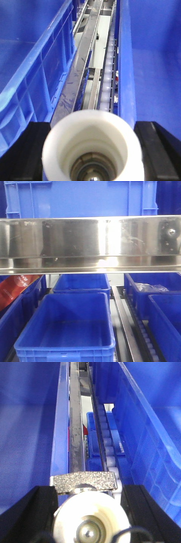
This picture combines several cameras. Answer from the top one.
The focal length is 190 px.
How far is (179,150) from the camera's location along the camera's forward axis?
9.0cm

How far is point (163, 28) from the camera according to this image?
520 millimetres

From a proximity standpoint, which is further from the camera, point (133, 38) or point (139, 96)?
point (133, 38)

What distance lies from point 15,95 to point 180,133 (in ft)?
1.05

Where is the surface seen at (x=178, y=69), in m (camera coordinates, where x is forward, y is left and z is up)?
(0.508, -0.237, 0.057)

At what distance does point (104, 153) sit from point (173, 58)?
0.51 metres

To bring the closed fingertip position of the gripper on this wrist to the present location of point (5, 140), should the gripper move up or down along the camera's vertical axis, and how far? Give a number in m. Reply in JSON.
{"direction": "down", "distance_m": 0.031}

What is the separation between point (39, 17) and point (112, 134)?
0.53 m

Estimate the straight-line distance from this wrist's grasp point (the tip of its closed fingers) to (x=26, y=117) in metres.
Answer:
0.17

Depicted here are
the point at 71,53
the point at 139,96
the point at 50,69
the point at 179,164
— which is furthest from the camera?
the point at 71,53

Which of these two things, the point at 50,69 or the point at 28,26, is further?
the point at 28,26

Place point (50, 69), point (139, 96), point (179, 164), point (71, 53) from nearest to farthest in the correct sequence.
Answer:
point (179, 164), point (50, 69), point (139, 96), point (71, 53)

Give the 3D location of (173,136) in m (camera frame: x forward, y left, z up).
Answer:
(0.103, -0.045, -0.025)

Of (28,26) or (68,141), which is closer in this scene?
(68,141)

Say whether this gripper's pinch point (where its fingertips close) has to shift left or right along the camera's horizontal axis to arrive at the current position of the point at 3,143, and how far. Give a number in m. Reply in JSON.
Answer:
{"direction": "left", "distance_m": 0.100}

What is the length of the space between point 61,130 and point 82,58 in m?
0.45

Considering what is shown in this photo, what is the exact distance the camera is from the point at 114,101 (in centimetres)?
45.2

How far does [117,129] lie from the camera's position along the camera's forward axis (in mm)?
95

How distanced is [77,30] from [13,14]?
22.0 centimetres

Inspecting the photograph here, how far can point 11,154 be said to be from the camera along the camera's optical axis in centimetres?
8.1

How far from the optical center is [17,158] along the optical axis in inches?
3.12

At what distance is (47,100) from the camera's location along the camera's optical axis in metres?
0.36

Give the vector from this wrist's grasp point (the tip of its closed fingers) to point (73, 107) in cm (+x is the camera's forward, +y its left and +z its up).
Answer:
(26.8, 3.6, -0.9)

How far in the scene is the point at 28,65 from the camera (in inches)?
9.69

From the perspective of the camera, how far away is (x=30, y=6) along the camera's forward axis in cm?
52.6

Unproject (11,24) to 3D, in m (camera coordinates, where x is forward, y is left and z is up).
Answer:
(0.574, 0.243, 0.202)
